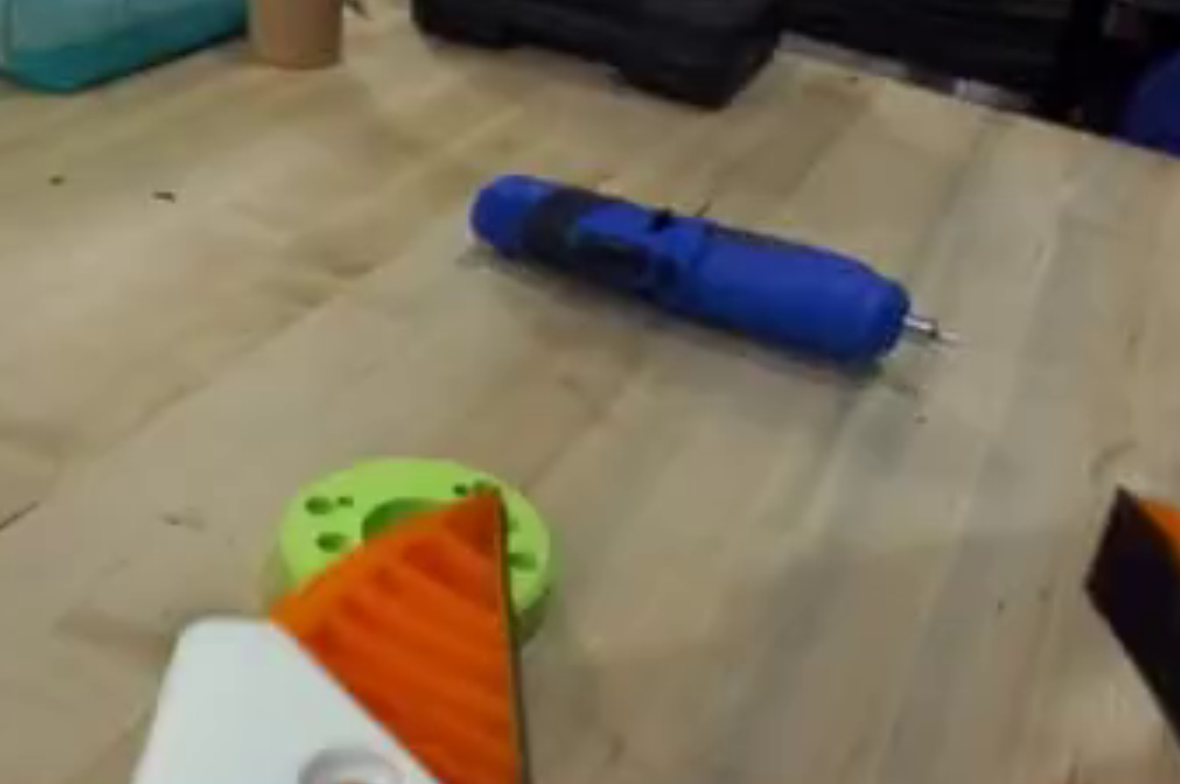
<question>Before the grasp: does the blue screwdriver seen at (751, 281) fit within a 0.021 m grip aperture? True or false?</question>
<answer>false</answer>
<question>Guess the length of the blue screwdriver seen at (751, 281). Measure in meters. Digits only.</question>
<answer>0.234</answer>
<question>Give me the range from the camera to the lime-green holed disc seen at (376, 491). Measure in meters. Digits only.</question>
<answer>0.428</answer>
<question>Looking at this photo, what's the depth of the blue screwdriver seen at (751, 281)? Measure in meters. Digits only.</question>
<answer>0.570</answer>
